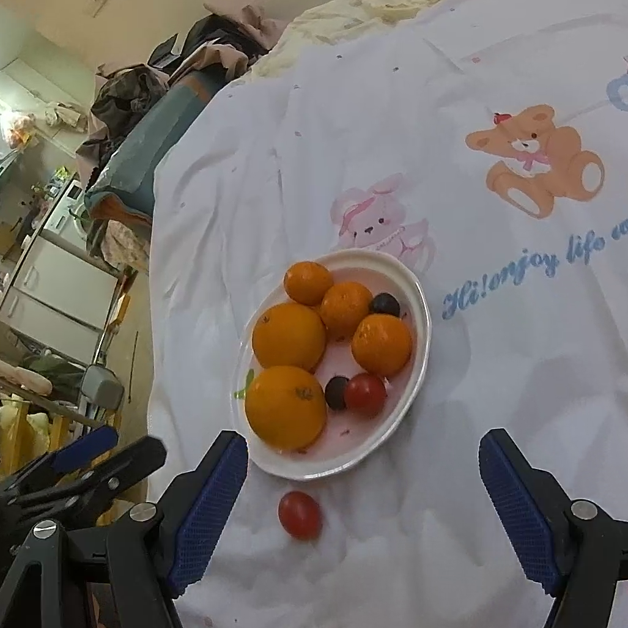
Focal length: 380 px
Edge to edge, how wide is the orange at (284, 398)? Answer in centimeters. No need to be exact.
6cm.
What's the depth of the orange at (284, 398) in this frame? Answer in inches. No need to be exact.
10in.
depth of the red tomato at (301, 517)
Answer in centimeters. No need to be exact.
24cm.
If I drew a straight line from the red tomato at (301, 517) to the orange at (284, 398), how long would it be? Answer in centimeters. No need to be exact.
9cm.
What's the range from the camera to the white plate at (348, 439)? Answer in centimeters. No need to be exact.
27cm.
